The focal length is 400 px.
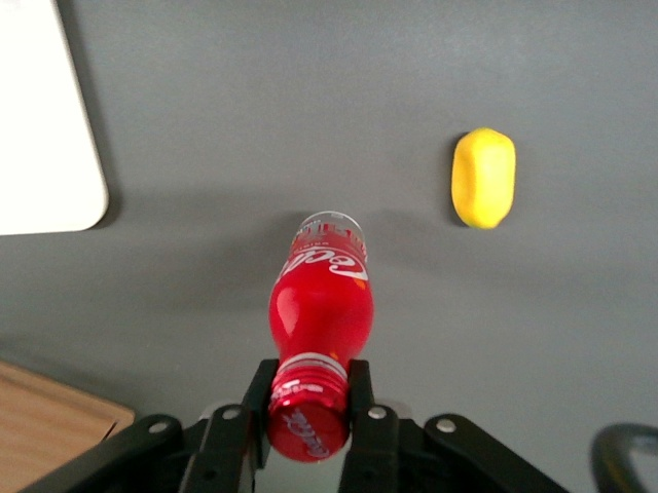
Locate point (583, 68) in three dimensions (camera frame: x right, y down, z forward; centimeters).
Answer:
(20.0, -14.4, 31.5)

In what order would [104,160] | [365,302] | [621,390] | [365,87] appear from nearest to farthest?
[365,302] → [365,87] → [104,160] → [621,390]

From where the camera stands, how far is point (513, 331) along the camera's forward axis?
400mm

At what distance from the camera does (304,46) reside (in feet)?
1.02

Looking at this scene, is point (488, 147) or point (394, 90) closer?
point (488, 147)

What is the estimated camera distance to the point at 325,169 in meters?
0.35

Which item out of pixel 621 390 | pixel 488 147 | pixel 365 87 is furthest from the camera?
pixel 621 390

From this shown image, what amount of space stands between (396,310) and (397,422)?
0.29 meters

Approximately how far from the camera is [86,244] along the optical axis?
0.38m

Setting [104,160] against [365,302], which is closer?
[365,302]

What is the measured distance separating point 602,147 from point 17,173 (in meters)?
0.51

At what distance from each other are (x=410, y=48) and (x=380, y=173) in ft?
0.33

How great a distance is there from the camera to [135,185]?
13.94 inches

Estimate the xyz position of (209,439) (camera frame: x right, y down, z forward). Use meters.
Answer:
(-0.031, 0.048, 0.097)

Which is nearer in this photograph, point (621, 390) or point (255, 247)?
point (255, 247)

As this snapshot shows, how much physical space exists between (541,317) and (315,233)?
282 mm

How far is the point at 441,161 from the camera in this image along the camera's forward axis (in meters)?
0.34

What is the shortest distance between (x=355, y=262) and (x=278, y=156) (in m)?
0.18

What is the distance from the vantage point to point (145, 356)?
41.9 centimetres

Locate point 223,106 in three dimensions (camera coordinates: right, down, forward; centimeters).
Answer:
(-9.2, -11.7, 32.9)

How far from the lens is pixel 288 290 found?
17.4cm

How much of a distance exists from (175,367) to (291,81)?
0.31 m

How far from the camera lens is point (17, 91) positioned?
1.069 feet
